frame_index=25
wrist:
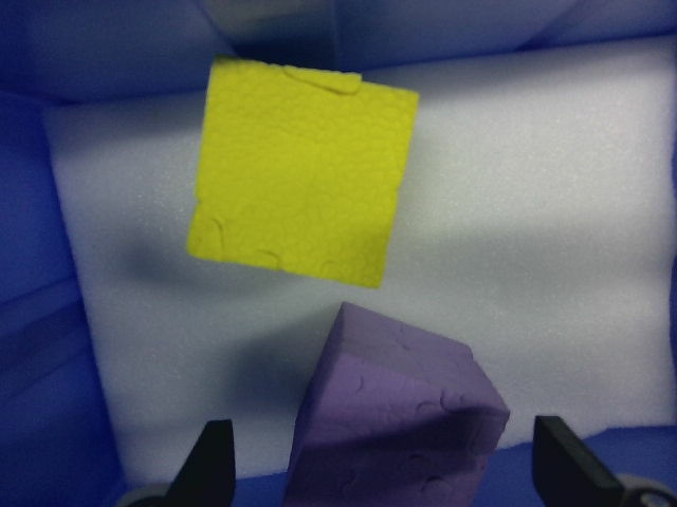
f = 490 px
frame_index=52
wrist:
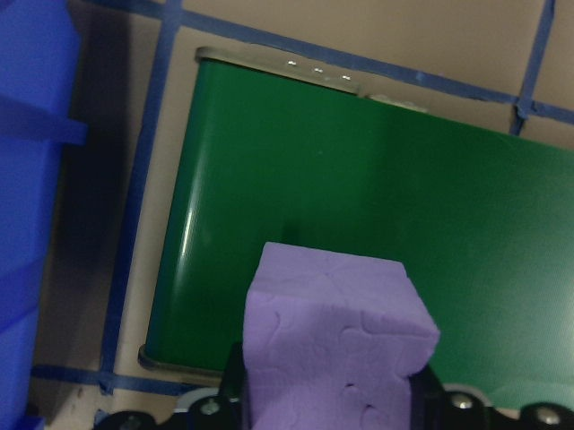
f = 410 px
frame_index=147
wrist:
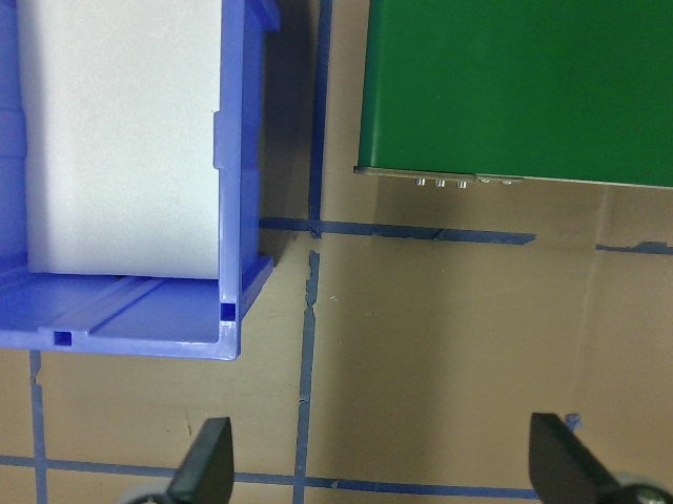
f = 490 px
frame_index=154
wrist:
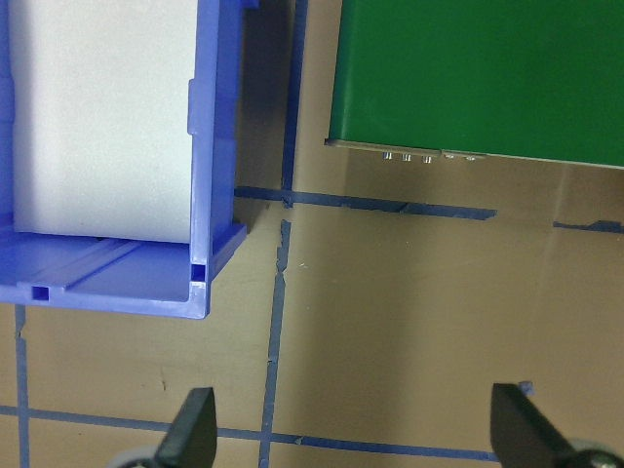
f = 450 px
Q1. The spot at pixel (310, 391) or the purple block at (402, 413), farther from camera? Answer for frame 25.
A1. spot at pixel (310, 391)

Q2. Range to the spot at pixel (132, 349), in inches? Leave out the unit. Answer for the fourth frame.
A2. 16.8

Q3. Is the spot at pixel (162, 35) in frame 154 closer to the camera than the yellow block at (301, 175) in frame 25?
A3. no

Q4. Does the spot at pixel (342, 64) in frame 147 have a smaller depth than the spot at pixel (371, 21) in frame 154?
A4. no

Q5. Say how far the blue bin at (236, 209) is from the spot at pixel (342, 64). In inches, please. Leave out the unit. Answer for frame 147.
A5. 7.0

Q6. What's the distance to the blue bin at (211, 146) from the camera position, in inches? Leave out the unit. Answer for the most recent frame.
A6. 10.0

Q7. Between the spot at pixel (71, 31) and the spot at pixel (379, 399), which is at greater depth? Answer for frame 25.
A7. spot at pixel (379, 399)

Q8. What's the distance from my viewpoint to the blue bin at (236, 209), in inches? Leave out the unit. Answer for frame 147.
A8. 10.5

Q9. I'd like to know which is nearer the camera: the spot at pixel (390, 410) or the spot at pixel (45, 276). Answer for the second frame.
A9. spot at pixel (390, 410)

